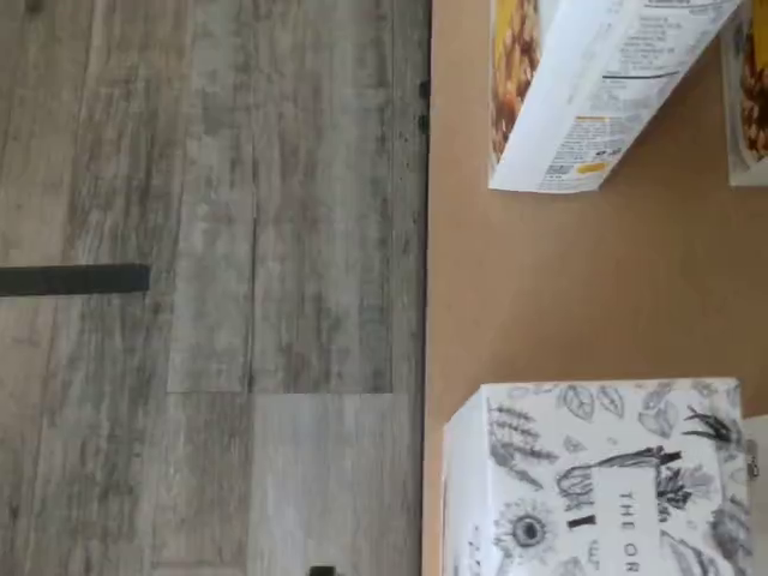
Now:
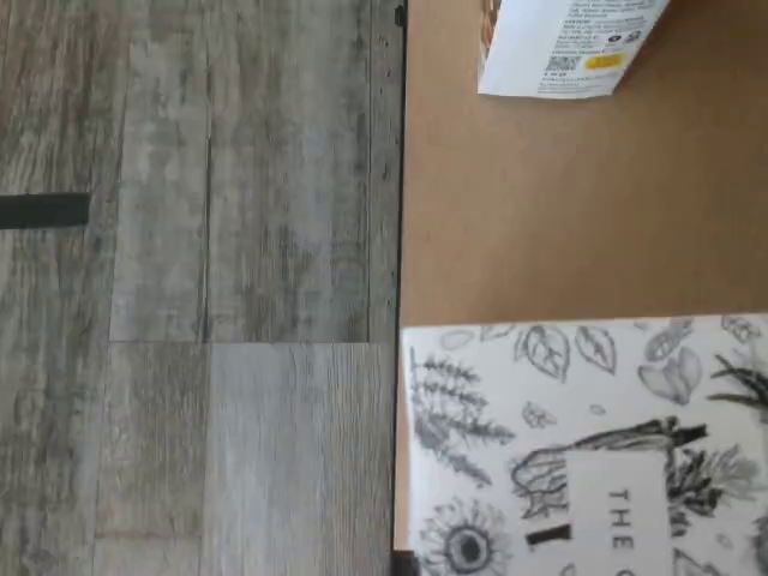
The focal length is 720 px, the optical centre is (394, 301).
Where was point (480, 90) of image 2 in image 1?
[490, 186]
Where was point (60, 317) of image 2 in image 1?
[123, 371]
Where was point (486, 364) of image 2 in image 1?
[539, 410]
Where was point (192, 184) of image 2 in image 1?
[239, 256]
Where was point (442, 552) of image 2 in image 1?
[510, 533]
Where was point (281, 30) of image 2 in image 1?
[316, 127]
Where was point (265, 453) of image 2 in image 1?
[302, 490]
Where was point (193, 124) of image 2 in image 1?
[240, 205]
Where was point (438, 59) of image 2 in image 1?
[456, 161]
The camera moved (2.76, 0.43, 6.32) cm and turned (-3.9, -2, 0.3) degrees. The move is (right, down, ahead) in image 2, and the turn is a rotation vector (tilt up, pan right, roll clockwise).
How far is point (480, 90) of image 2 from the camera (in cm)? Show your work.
Same point in image 1: (490, 186)
Lens distortion: small
Without the rotation = (490, 186) rotated by (3.9, 2, -0.3) degrees = (516, 134)
Shift in y = 134 - 90 = 44 px
Pixels from centre = 134 - 301 = -167 px
Depth = (focal length · move down - pixels from centre · move ahead) / shift = (720 · 0.43 - (-167) · 6.32) / 44 = (309.6 - (-1055.44)) / 44 = 1365.04 / 44 = 31.0 cm
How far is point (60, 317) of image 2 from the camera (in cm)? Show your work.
Same point in image 1: (123, 371)
Lens distortion: small
Without the rotation = (123, 371) rotated by (3.9, 2, -0.3) degrees = (153, 323)
Shift in x = 153 - 60 = 93 px
Pixels from centre = 153 - 394 = -241 px
Depth = (focal length · move right - pixels from centre · move ahead) / shift = (720 · 2.76 - (-241) · 6.32) / 93 = (1987.2 - (-1523.12)) / 93 = 3510.32 / 93 = 37.7 cm
